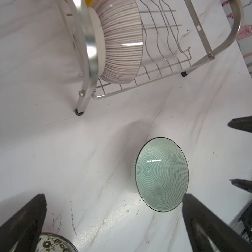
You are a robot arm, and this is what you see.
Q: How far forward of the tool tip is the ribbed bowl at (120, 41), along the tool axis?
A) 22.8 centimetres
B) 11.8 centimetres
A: B
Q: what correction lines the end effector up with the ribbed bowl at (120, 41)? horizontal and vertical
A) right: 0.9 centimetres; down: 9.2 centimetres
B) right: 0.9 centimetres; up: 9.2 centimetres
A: B
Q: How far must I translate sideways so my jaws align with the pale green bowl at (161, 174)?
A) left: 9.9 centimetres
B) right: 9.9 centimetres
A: B
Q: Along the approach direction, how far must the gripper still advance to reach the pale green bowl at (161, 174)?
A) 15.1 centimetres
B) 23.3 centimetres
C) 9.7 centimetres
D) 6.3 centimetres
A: A
